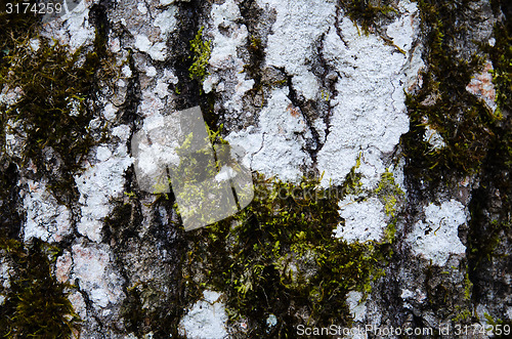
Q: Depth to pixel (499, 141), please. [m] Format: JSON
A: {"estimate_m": 0.227}
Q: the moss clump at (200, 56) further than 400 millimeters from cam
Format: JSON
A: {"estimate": false}
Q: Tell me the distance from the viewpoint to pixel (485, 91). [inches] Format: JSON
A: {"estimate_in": 8.7}
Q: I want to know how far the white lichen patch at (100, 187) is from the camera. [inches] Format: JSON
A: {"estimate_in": 8.0}
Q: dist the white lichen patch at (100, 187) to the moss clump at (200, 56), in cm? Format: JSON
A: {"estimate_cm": 9.3}
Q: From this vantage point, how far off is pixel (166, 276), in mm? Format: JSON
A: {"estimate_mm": 206}
